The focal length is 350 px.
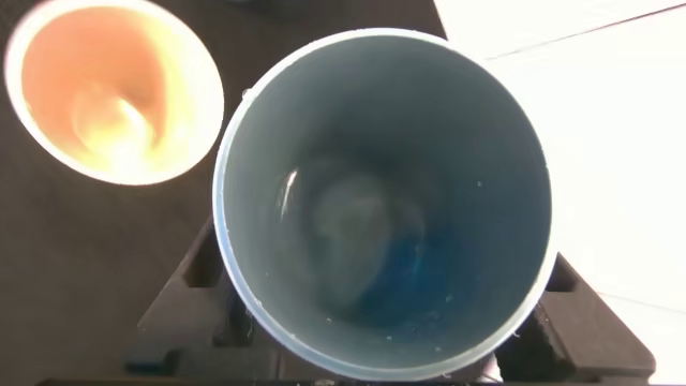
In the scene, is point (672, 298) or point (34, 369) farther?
point (672, 298)

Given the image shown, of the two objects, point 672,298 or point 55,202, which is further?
point 672,298

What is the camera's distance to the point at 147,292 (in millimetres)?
248

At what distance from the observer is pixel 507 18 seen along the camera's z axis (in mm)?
396

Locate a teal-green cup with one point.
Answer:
(387, 204)

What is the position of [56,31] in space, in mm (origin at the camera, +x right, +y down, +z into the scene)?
(-117, -68, 141)

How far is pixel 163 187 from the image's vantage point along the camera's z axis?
0.828ft

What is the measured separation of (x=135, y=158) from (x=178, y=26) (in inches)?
4.45

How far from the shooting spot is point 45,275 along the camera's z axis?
0.701 feet

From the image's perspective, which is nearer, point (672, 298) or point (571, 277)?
point (571, 277)

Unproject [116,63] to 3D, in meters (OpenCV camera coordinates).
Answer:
(-0.128, -0.076, 0.197)

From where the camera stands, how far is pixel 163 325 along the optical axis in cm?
7.0

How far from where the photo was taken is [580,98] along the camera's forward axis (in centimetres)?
38.1

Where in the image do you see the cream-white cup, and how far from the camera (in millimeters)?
(113,91), 227 millimeters

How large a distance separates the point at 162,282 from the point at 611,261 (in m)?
0.50

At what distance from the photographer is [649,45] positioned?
32.7cm

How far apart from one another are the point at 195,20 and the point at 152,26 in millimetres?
116

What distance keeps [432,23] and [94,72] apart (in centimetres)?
36.3

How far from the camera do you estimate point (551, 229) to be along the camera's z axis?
6.7cm
